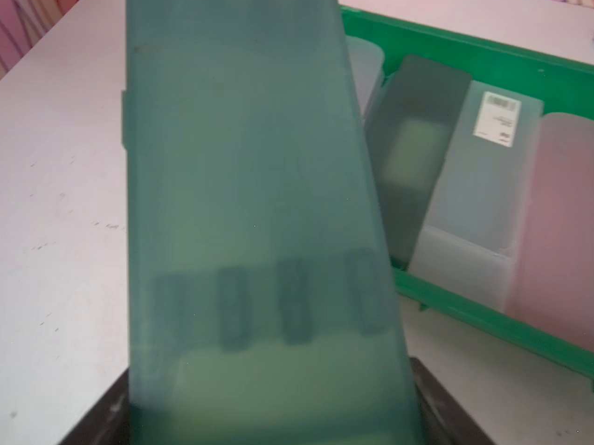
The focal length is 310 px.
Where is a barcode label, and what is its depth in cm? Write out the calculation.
Pixel: (499, 109)
Edges: (478, 114), (516, 124)
Span in the image = √((516 - 478)² + (124 - 114)²) = 39 px
Actual span ≈ 3.6 cm
Depth = focal length · actual span / span in the image = 310 · 3.6 / 39 = 28.6 cm
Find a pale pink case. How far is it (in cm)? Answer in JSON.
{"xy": [567, 278], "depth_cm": 25.2}
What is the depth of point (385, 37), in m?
0.329
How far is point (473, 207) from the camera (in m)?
0.274
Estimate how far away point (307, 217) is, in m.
0.096
